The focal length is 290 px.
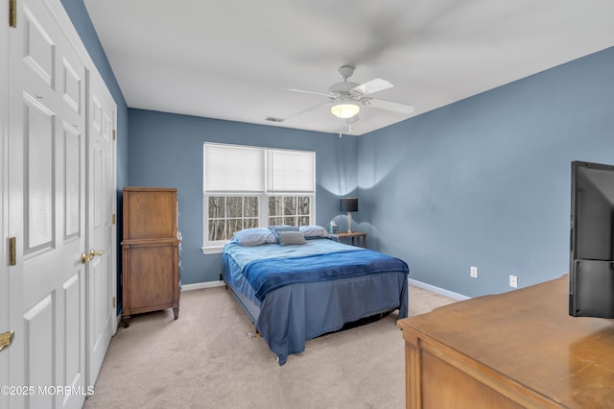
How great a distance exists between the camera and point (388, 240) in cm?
491

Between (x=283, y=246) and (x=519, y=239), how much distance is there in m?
2.79

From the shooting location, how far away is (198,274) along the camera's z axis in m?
4.29

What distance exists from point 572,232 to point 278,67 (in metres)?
2.61

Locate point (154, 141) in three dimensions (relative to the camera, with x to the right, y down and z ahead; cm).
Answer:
(-216, -89, 407)

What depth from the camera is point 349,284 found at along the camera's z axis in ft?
9.17

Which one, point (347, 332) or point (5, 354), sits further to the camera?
point (347, 332)

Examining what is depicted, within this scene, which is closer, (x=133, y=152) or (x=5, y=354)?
(x=5, y=354)

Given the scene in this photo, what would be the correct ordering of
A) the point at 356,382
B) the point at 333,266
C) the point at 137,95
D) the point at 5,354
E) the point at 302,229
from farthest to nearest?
the point at 302,229 > the point at 137,95 > the point at 333,266 > the point at 356,382 > the point at 5,354

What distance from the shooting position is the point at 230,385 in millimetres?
2031

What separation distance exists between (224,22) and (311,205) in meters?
3.53

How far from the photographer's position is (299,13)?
78.6 inches

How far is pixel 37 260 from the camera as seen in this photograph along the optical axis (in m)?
1.14

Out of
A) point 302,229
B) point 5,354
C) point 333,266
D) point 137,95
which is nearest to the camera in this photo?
point 5,354

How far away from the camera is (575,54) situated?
2553 millimetres

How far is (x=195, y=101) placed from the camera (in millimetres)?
3674

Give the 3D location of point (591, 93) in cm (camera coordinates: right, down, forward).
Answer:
(254, -99, 256)

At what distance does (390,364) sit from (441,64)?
271 centimetres

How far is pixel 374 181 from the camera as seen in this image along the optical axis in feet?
17.0

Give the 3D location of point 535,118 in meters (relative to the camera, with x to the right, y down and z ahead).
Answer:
(2.36, -0.88, 2.95)

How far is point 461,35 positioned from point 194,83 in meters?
2.61

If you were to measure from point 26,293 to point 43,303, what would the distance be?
0.65 ft

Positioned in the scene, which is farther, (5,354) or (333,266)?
(333,266)
